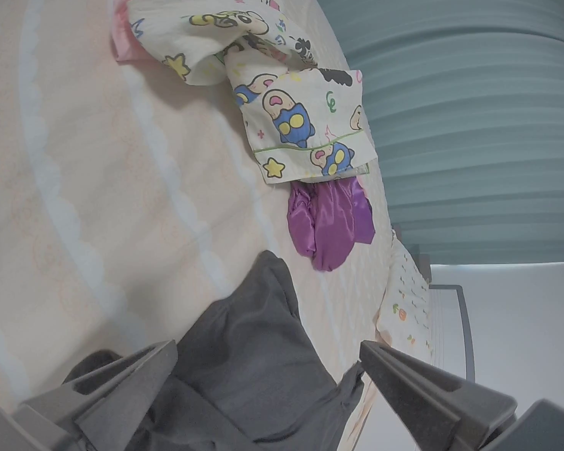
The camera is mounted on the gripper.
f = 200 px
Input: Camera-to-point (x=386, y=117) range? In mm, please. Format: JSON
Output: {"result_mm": 1172}
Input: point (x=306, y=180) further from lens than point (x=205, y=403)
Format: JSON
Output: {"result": true}
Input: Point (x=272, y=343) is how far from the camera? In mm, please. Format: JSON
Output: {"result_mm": 187}
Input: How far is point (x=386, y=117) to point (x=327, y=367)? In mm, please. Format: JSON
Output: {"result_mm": 1444}
